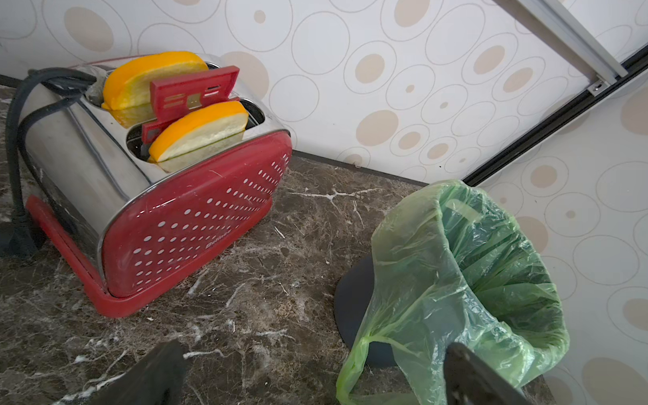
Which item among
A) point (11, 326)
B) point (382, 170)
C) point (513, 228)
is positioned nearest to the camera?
point (11, 326)

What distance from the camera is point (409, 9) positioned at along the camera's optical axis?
1.504 ft

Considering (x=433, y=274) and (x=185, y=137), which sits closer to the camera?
(x=185, y=137)

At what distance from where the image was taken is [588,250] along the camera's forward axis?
0.664 m

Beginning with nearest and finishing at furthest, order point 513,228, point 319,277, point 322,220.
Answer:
point 513,228
point 319,277
point 322,220

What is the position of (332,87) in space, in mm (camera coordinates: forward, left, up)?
(548, -16, 218)

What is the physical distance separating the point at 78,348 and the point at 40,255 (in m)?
0.113

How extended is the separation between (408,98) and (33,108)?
604mm

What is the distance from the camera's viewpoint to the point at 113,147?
21.0 cm

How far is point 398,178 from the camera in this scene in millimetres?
806

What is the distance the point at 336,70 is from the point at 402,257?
37.2cm

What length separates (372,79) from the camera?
1.816 ft

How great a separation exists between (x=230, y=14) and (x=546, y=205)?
85.6 centimetres

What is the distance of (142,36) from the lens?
40.1 centimetres

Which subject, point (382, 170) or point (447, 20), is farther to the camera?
point (382, 170)

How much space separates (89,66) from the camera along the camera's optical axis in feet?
0.715

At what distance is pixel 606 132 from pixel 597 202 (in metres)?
0.156

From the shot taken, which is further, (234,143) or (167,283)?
(167,283)

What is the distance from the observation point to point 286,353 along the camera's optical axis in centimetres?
37.9

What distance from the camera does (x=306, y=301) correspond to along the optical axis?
43.7cm

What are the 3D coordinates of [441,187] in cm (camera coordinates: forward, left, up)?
(33.2, -14.2, 1.6)

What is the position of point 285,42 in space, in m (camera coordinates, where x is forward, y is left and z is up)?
(0.458, 0.068, 0.257)

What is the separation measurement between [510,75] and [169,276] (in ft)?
2.457
